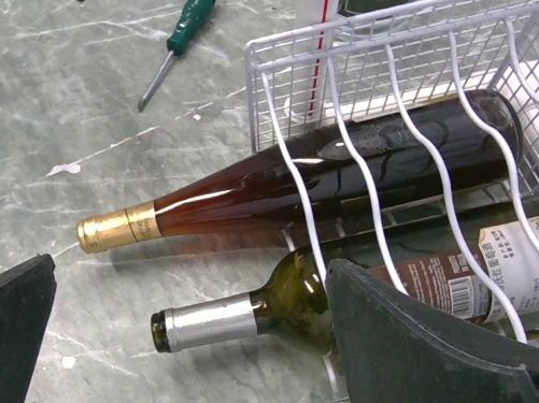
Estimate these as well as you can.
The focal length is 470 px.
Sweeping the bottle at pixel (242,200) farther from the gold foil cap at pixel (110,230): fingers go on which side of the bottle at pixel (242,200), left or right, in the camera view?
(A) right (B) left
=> (B) left
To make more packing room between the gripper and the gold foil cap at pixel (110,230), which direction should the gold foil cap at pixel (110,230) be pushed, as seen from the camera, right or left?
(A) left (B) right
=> (A) left
